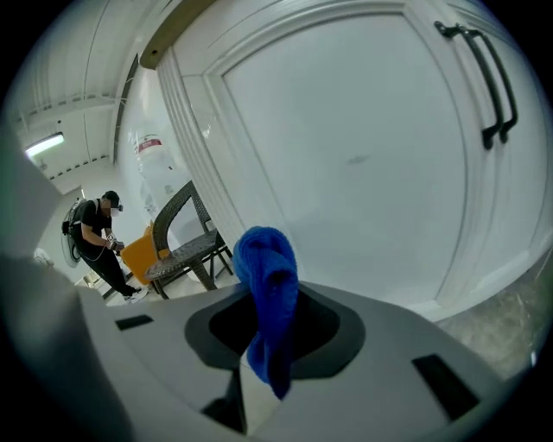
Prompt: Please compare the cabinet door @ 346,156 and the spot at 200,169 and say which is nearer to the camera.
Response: cabinet door @ 346,156

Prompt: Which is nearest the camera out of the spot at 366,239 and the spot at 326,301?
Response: spot at 326,301

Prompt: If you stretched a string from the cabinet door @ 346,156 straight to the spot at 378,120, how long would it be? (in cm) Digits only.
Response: 4.0

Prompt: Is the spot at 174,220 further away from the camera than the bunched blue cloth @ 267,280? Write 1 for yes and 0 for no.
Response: 1

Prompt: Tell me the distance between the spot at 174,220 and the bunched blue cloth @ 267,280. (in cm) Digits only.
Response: 90.8

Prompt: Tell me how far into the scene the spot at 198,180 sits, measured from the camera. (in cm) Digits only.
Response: 15.4

